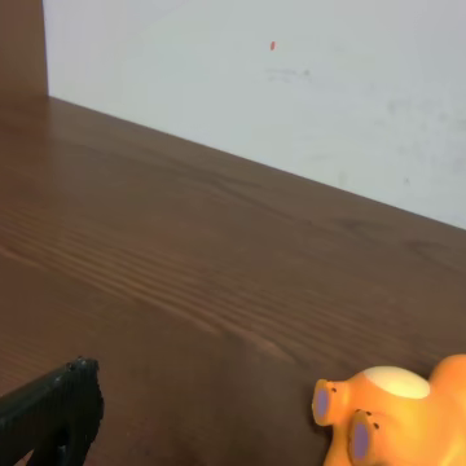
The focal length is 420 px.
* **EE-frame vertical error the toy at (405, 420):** Down: 4 inches
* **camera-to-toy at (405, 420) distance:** 8 inches
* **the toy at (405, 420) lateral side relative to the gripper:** Right
